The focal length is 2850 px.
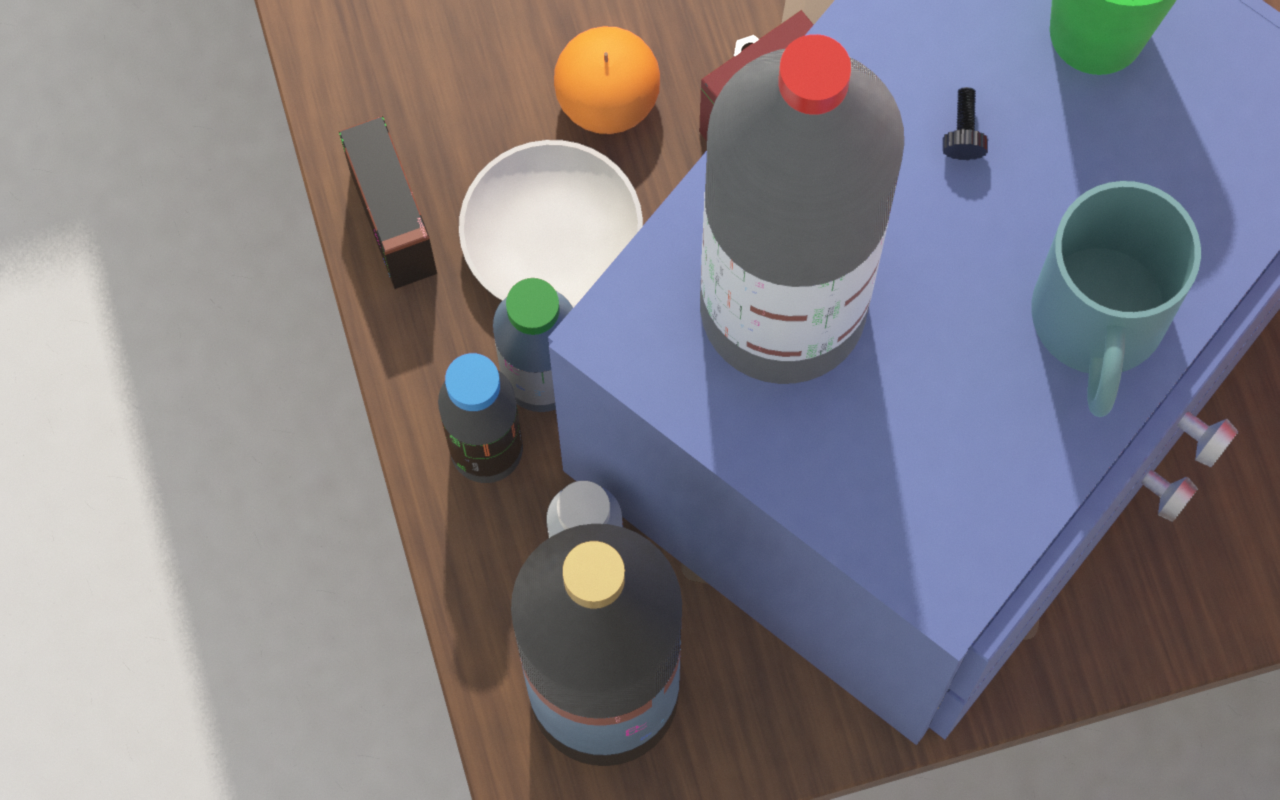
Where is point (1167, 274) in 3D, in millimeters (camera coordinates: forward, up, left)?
(1469, 65, -272)

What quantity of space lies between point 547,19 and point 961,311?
0.44 meters

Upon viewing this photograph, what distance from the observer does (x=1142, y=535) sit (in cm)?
171.2

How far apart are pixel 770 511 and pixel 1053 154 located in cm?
24.9

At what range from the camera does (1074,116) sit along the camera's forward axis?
152.5 cm

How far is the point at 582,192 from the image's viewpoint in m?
1.77

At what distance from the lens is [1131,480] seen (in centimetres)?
149.8

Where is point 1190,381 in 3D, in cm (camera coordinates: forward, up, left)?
(149.2, 1.0, -28.8)

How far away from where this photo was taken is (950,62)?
1534mm

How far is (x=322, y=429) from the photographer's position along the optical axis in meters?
2.53

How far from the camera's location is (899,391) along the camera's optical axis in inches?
58.32

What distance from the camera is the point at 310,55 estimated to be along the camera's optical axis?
5.922 feet

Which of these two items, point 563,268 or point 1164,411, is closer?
point 1164,411

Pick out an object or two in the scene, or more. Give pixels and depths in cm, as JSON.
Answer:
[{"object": "bottle", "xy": [599, 642], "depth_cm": 142.4}]

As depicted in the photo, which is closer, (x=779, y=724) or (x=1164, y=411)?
(x=1164, y=411)

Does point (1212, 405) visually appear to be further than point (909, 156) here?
Yes

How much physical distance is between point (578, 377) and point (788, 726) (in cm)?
29.7

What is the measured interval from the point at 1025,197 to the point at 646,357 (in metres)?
0.22
